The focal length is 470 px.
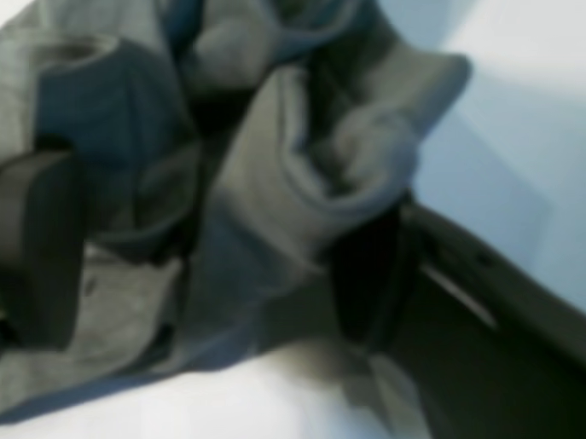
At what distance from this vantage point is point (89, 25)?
0.10 m

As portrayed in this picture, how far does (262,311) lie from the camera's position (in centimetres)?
12.5

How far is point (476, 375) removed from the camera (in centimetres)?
7.1

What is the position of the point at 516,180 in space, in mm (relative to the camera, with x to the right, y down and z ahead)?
(53, -10, 128)

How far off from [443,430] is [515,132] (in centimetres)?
8.1

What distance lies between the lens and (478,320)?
69 millimetres

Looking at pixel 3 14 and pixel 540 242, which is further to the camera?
pixel 3 14

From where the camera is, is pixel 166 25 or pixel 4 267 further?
pixel 166 25

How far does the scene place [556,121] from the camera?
128mm

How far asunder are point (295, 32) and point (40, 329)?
0.251 feet

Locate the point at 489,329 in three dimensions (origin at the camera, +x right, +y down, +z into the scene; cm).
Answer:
(2.5, 1.4, 6.7)

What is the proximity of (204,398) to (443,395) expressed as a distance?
0.262 ft

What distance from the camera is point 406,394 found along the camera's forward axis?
123 mm

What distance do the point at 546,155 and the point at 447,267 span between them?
0.07m

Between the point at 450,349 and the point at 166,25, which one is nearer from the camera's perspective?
the point at 450,349

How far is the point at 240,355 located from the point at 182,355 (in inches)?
0.69

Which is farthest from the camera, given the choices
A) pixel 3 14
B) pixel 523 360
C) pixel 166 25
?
pixel 3 14

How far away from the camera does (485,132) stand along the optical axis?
0.431ft

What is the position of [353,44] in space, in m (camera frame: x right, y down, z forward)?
(0.012, -0.038, 0.106)

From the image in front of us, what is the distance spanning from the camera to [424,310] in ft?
0.25

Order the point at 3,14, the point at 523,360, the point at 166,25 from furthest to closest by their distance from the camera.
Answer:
the point at 3,14
the point at 166,25
the point at 523,360

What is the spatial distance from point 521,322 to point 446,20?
102mm

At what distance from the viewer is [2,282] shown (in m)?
0.07
